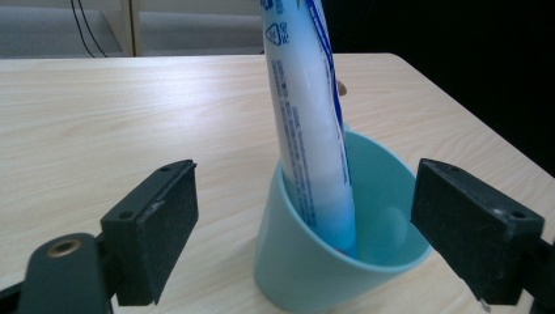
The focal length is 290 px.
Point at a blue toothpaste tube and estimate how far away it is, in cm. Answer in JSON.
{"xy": [297, 49], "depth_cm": 10.8}
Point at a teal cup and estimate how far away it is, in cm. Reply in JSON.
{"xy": [309, 278], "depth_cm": 14.0}
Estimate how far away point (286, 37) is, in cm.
10.7
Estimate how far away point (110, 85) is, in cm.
28.8
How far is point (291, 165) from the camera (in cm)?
12.7
